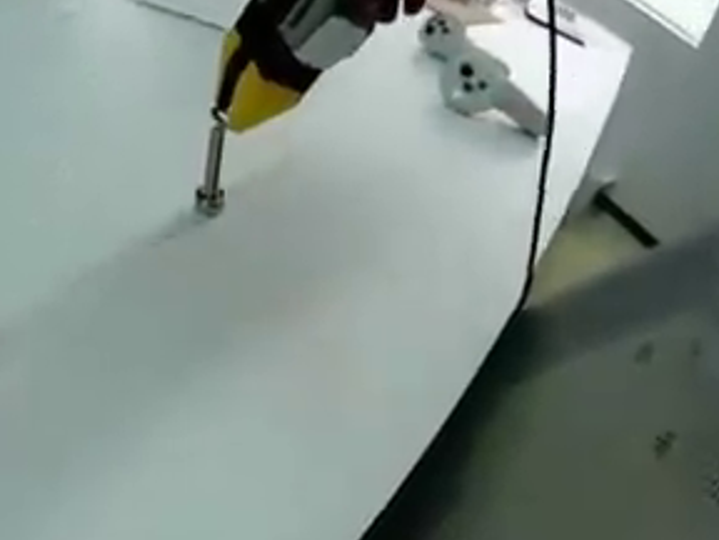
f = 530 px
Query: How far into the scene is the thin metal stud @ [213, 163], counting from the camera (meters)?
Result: 0.304 meters
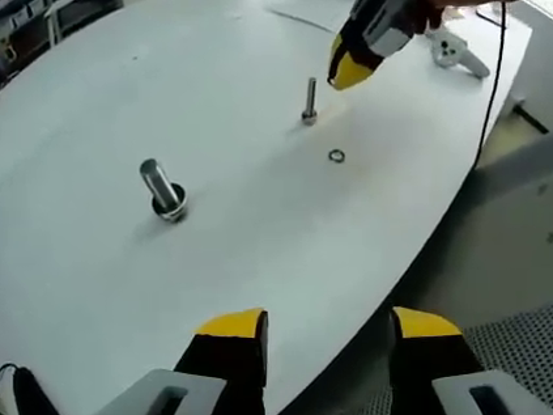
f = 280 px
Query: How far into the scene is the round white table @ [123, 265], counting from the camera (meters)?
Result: 0.241 meters
